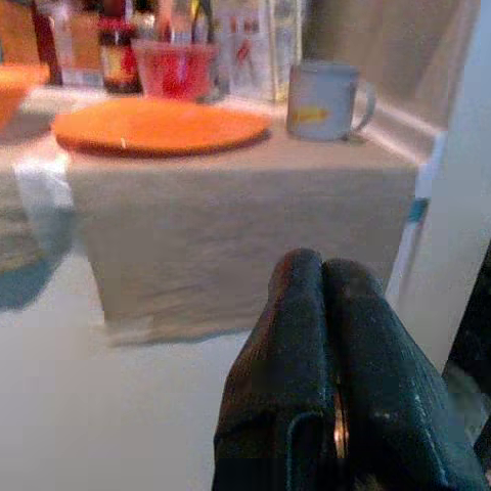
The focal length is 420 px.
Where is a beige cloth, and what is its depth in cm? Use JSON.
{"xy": [185, 235], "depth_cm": 38.7}
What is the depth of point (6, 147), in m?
0.369
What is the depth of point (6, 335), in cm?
41.8
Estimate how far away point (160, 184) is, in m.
0.356
